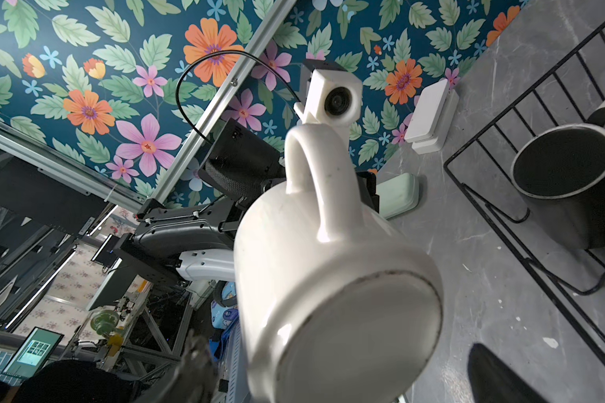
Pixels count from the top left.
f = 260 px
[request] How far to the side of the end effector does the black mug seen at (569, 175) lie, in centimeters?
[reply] 20.6 centimeters right
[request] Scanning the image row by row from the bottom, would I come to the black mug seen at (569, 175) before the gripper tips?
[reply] no
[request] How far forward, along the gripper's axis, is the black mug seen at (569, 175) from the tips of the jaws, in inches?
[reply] 6.1 inches
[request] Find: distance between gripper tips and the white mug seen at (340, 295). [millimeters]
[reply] 28 millimeters
